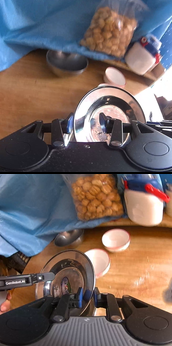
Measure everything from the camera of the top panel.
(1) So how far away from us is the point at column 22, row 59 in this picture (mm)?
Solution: 275 millimeters.
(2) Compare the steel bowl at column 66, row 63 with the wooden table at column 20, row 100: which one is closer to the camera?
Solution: The wooden table.
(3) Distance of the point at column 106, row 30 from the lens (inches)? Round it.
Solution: 10 inches.
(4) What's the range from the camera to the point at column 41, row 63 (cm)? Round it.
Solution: 30 centimeters.
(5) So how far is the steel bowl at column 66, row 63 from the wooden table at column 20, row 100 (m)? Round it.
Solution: 0.18 meters.
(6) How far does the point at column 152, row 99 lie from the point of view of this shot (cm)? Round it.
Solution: 42 centimeters.
